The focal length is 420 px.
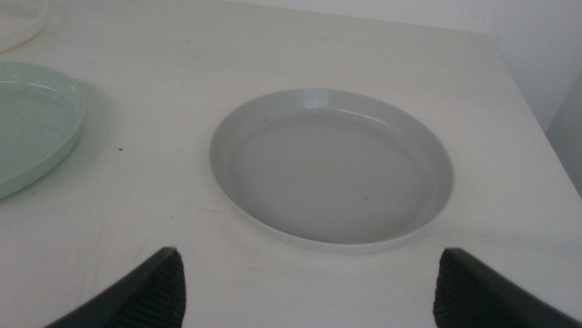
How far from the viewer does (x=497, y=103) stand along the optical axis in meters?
0.430

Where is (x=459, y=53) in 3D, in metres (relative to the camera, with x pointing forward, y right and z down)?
(0.521, 0.208, -0.137)

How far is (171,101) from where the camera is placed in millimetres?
389

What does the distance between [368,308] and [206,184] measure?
143 millimetres

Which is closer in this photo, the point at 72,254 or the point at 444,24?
the point at 72,254

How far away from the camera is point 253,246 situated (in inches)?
10.41

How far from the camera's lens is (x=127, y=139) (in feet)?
1.119

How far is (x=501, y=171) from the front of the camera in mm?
343

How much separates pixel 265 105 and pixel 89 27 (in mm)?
275

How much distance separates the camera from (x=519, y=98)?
444 millimetres

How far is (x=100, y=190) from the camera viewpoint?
0.293 meters

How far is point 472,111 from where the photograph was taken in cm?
41.5

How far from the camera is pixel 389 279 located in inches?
9.94

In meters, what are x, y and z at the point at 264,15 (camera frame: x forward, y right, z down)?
(0.576, -0.037, -0.204)

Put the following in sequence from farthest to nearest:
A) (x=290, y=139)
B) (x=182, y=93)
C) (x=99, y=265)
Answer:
(x=182, y=93)
(x=290, y=139)
(x=99, y=265)

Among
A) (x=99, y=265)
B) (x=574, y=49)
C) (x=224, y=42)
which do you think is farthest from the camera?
(x=574, y=49)

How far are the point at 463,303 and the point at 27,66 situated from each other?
0.416 meters

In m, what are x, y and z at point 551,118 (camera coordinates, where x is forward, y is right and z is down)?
(0.631, 0.388, -0.067)

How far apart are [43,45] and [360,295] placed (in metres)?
0.426

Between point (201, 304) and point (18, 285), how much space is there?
0.103 metres

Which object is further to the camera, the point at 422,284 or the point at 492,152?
the point at 492,152

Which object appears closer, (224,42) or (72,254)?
(72,254)

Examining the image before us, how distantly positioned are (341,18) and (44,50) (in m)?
0.370
